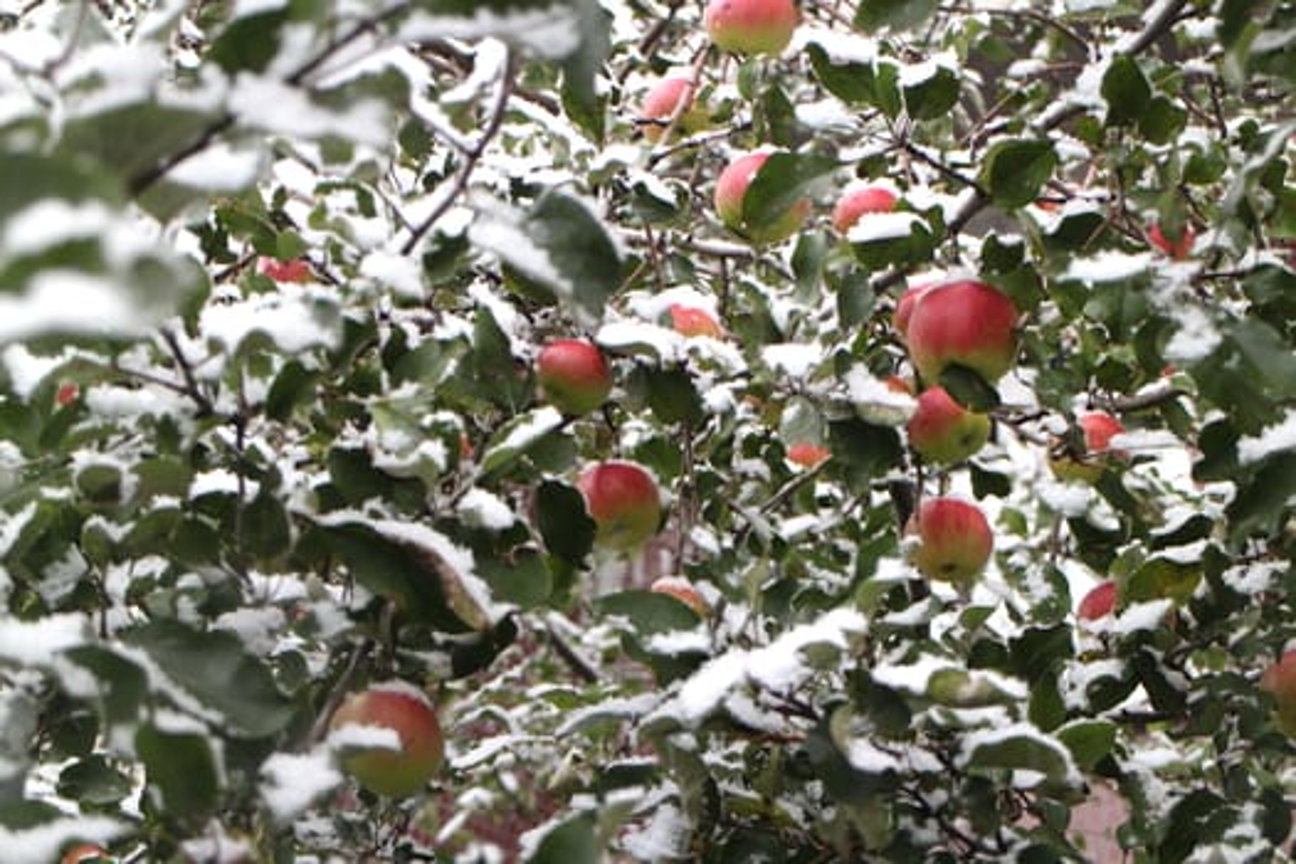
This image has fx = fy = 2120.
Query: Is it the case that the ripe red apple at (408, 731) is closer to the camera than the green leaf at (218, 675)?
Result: No.
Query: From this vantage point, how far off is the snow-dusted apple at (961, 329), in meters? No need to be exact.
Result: 1.31
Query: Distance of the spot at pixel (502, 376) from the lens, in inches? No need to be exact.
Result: 50
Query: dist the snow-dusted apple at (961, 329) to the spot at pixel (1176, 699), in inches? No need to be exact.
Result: 12
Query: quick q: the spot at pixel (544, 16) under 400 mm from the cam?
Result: No.
